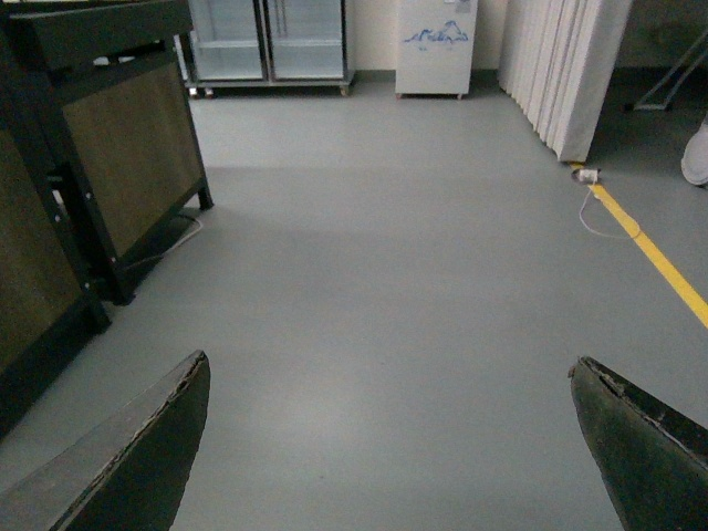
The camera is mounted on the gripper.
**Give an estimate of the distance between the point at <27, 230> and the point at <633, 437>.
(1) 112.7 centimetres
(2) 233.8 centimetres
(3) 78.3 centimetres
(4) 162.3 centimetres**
1

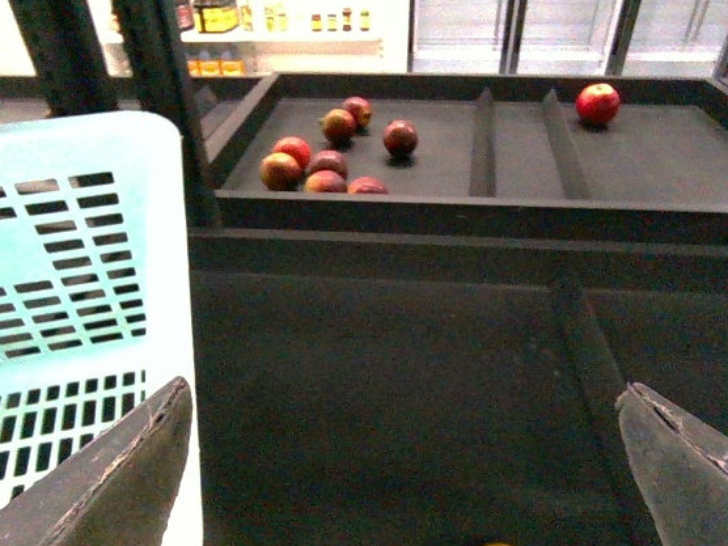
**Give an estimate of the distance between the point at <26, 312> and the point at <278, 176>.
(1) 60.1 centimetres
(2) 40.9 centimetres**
1

